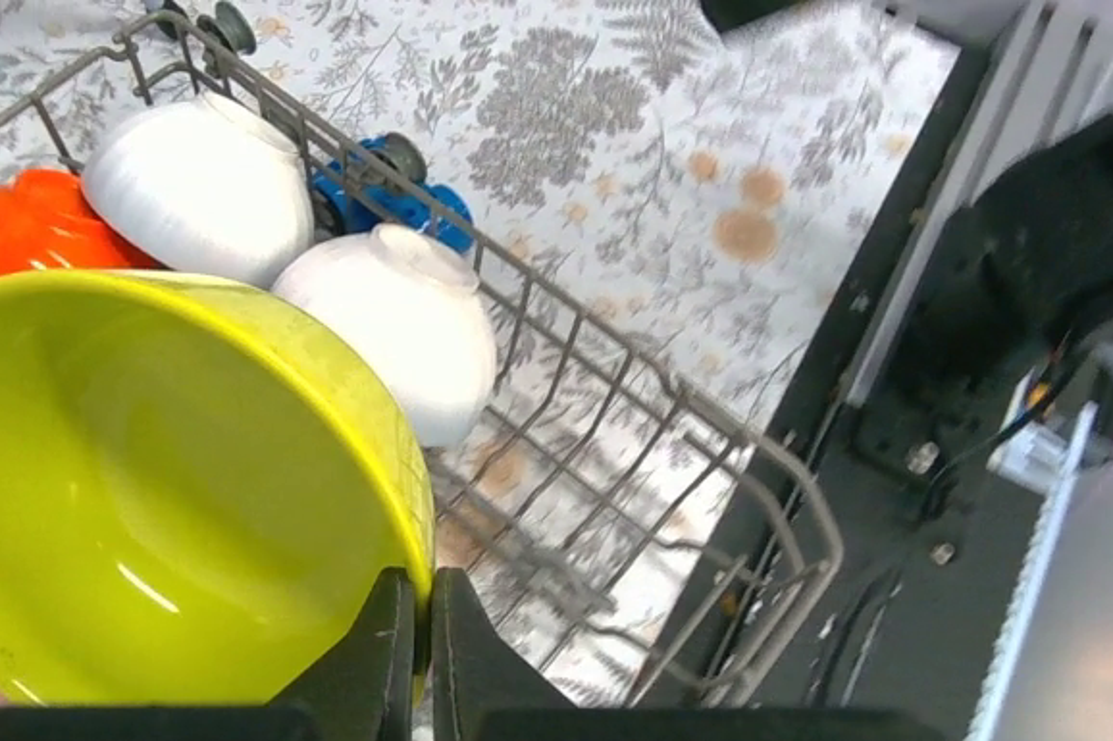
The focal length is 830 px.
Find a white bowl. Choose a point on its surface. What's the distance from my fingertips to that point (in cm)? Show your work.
Where the fingertips would meet: at (431, 575), depth ≈ 14.9 cm
White bowl: at (386, 283), depth ≈ 35.6 cm
Forward = object depth − fingertip depth = 35.6 − 14.9 = 20.7 cm
Right of the fingertips ≈ -2.2 cm
Down from the fingertips ≈ -9.9 cm
Distance = √(forward² + right² + down²) = √(20.7² + (-2.2)² + (-9.9)²) = 23.1 cm
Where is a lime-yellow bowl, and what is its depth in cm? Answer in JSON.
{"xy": [153, 472], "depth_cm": 19.3}
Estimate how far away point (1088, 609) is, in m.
0.43
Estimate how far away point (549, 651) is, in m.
0.41
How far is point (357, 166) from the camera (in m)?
0.41
